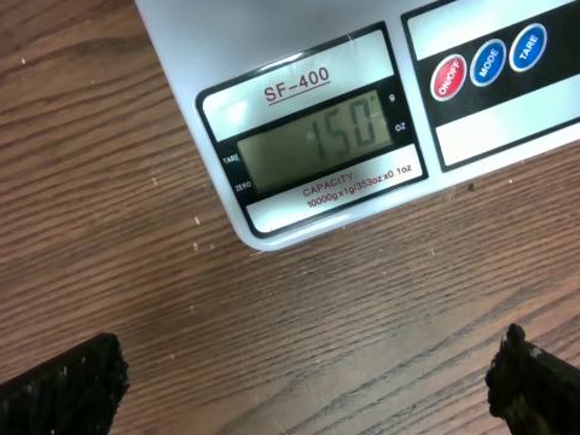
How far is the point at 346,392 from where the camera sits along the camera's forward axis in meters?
0.175

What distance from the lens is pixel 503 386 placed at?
0.093 meters

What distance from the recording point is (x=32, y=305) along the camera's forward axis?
0.566ft

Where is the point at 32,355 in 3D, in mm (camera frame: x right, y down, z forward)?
(-111, 60, 177)

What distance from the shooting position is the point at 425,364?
17.1 centimetres

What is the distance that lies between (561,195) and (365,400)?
4.85 inches

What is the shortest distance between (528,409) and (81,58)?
18.1cm

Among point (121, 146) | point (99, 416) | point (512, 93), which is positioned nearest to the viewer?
point (99, 416)

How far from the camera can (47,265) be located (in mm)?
169

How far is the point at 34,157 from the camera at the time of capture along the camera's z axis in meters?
0.161

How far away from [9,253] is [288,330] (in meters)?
0.120

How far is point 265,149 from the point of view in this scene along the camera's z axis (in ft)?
0.455

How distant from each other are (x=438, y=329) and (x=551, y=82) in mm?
107

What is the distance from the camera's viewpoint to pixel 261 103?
13.4 centimetres

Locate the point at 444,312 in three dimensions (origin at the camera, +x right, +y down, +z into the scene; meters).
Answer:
(0.067, 0.041, 0.166)

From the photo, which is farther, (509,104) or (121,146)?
(121,146)

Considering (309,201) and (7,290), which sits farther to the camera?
(7,290)

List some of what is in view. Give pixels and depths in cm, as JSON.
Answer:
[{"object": "flat white square scale", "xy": [290, 35], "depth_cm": 12.8}]
